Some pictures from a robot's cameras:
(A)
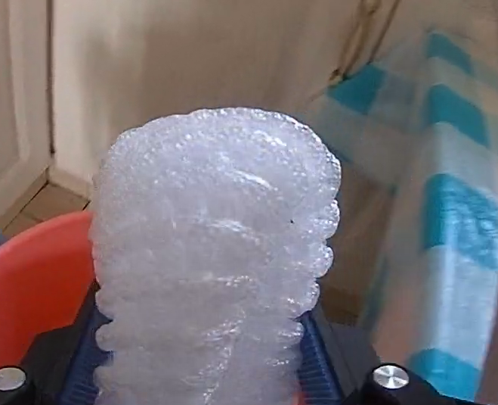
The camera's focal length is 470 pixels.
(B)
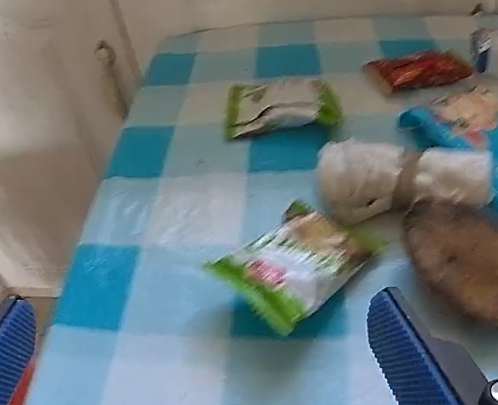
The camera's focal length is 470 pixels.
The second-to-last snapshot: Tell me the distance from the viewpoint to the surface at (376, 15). Maybe 44.8 centimetres.
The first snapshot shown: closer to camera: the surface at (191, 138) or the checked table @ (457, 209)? Going with the surface at (191, 138).
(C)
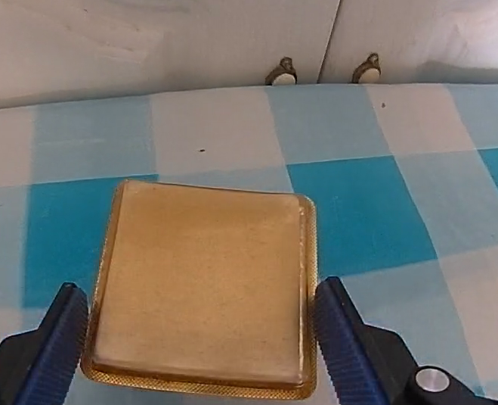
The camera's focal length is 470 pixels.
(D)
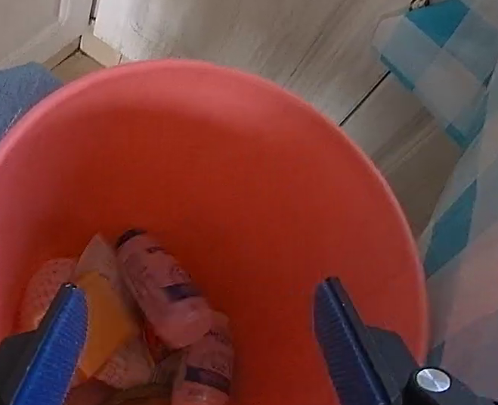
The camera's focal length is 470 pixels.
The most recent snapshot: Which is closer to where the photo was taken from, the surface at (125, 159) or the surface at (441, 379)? Going with the surface at (441, 379).
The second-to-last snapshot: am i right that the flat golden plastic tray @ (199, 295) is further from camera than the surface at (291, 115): no
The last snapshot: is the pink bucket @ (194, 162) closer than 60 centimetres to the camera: yes
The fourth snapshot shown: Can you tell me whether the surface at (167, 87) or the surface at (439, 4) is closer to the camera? The surface at (167, 87) is nearer.
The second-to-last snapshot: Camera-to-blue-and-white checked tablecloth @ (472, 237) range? Somewhere near 19.6 centimetres.
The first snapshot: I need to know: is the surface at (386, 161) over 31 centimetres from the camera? yes
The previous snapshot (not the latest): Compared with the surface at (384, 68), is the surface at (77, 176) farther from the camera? no
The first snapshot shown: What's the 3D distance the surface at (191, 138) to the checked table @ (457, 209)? About 18.2 centimetres, straight-line.
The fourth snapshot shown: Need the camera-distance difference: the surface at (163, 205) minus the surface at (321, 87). Estimated -29.6 centimetres.
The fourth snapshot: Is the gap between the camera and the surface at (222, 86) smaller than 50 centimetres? yes
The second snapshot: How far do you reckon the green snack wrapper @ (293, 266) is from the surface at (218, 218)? Roughly 7.4 centimetres.
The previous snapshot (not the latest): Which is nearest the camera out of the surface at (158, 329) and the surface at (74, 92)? The surface at (158, 329), I think.
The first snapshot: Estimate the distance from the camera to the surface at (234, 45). Estimated at 52.6 centimetres.
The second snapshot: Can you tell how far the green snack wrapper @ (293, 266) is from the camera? Roughly 20.9 centimetres.
